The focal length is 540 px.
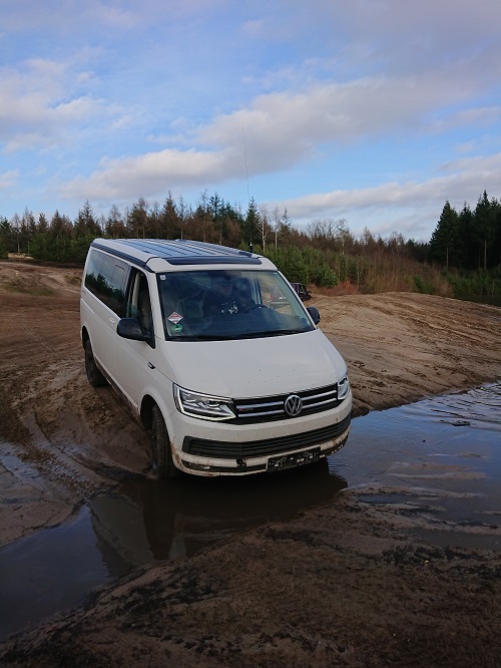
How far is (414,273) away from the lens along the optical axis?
4659cm

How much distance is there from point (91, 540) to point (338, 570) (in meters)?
1.86

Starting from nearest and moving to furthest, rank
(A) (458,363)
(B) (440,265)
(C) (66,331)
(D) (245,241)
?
(A) (458,363)
(C) (66,331)
(D) (245,241)
(B) (440,265)

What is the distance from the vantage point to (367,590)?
338 cm

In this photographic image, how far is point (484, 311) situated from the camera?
2445cm

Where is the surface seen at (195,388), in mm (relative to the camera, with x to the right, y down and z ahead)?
(-464, 464, 4621)

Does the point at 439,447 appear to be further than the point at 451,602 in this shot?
Yes

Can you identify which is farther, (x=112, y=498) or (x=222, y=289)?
(x=222, y=289)

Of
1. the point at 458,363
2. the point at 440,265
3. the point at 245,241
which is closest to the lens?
the point at 458,363

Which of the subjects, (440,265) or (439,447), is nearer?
(439,447)

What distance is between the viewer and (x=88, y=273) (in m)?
8.69

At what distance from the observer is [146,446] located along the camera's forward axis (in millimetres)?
6031

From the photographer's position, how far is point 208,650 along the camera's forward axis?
2842mm

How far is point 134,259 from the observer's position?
6449 millimetres

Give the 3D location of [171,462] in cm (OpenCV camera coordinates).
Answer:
(-73, 119, 502)

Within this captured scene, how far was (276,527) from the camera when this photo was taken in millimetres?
4273

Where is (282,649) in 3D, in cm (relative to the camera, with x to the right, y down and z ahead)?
(16, 164, 284)

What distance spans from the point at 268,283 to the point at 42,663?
4.37m

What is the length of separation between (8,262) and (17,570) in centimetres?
3781

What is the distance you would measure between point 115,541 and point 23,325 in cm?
1195

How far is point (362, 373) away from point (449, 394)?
5.07 ft

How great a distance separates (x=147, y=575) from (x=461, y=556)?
2.17 metres

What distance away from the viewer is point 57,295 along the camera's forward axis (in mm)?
22625
